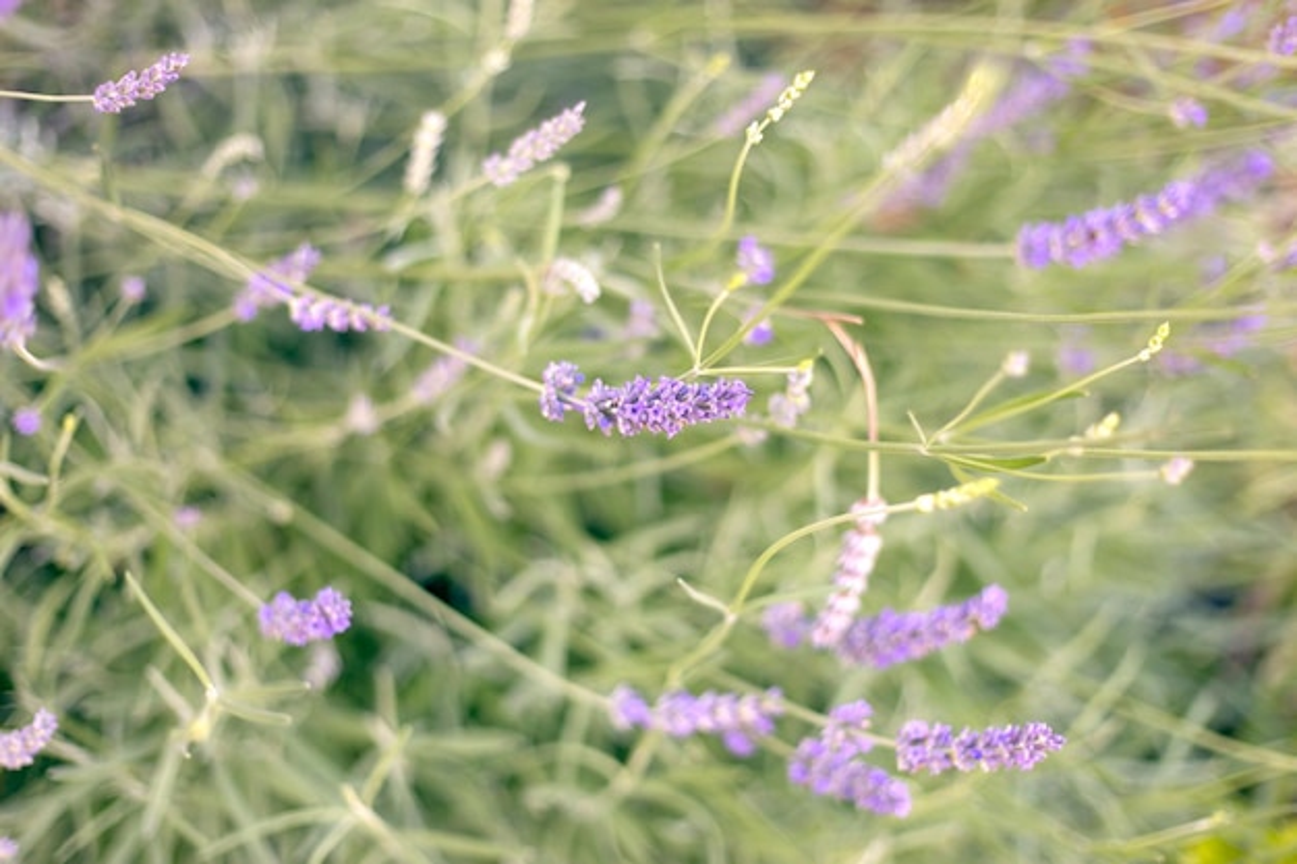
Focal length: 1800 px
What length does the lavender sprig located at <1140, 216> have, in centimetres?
6.0 centimetres

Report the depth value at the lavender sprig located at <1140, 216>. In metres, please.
0.389 metres

